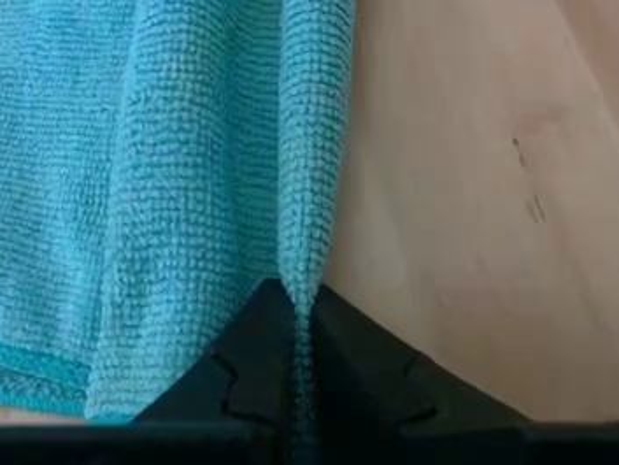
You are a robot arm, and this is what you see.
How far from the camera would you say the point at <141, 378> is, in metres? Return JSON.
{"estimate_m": 0.100}
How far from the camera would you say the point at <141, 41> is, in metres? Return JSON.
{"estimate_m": 0.111}
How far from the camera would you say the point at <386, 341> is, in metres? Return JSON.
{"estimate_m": 0.081}
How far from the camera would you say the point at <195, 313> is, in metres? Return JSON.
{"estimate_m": 0.101}
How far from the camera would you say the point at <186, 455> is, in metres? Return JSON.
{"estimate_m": 0.035}
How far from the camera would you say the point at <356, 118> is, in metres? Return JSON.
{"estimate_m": 0.112}
